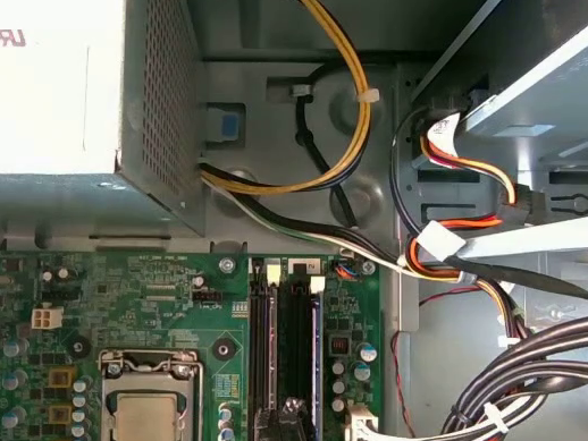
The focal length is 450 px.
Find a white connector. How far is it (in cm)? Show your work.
Location: (45, 317)
Edge pixels: (32, 318), (61, 318)
Size in the image = 61 - 32 = 29 px
Real size ~ 1.4 cm
Depth = focal length * real size / size in the image = 450 * 1.4 / 29 = 21.7 cm
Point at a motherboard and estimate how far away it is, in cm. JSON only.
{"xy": [89, 369], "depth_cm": 23.2}
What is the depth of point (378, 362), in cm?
23.0
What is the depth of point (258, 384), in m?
0.222
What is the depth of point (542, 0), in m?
0.132
